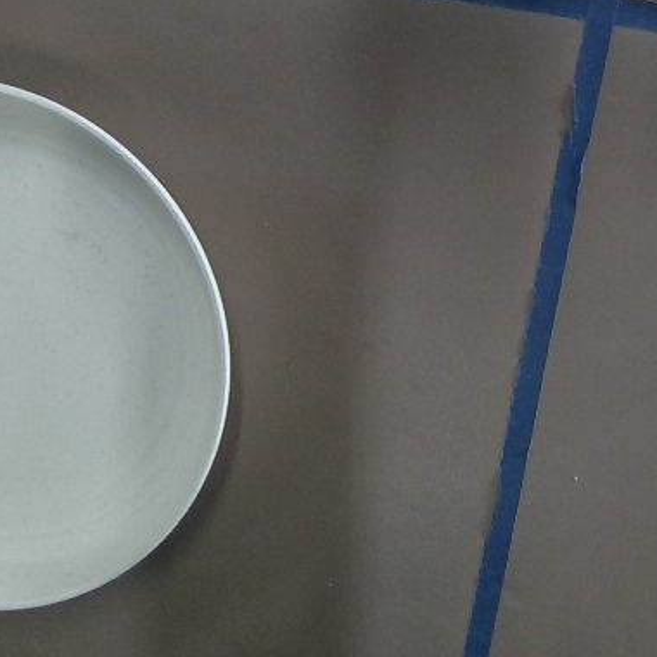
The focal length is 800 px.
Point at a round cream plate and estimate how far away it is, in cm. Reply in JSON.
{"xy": [40, 329], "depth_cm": 32.1}
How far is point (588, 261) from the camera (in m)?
0.306
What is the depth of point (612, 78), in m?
0.296
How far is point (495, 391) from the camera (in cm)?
31.6
